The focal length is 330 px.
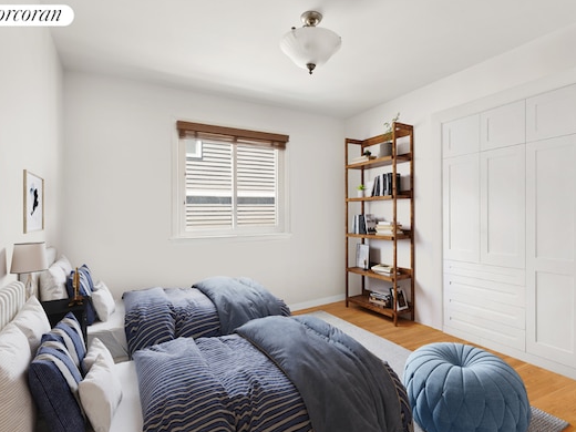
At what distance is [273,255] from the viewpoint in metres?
4.42

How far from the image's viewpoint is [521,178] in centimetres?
281

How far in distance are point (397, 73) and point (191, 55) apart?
6.67 ft

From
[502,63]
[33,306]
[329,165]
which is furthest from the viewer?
[329,165]

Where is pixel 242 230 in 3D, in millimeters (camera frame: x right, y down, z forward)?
(-573, 192, 4284)

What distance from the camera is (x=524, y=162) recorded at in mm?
2781

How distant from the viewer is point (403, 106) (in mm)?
3999

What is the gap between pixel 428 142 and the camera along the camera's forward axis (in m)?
3.68

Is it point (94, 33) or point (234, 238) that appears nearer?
point (94, 33)

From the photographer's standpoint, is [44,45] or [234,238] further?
[234,238]

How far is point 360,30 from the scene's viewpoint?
2.63m

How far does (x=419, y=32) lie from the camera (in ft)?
8.67

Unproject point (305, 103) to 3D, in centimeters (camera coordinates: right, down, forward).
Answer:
(23, -145, 434)

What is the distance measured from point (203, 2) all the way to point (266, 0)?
1.43 feet

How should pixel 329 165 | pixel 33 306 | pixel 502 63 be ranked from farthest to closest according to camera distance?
pixel 329 165 > pixel 502 63 > pixel 33 306

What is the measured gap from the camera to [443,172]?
3.52 meters

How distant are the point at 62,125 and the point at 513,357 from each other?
186 inches

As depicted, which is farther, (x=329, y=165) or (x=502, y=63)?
(x=329, y=165)

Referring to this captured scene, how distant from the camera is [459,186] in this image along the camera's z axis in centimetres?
336

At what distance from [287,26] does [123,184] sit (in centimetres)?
231

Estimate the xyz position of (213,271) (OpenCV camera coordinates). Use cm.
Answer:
(-88, 67, 405)

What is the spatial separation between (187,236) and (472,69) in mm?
3486

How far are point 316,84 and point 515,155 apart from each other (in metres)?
2.12
